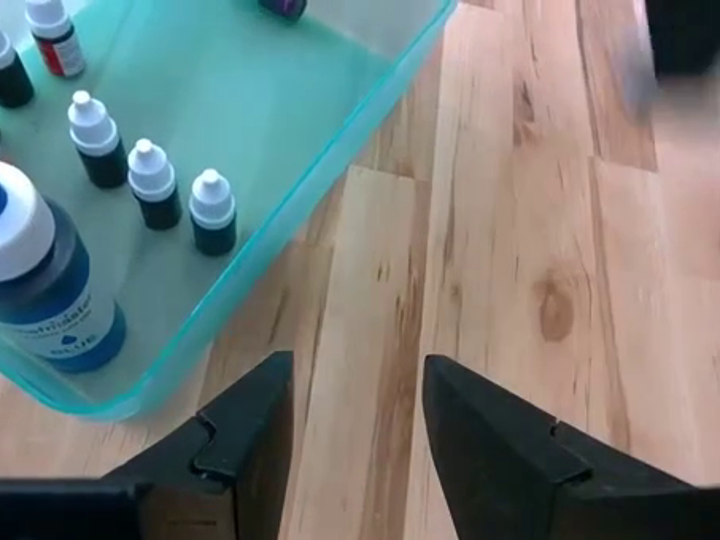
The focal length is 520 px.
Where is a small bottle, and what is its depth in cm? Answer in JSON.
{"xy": [97, 140], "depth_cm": 21.4}
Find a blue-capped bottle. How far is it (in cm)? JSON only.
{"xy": [2, 239], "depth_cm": 12.3}
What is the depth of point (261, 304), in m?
0.226
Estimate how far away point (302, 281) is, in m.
0.234
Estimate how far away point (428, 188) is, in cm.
26.5
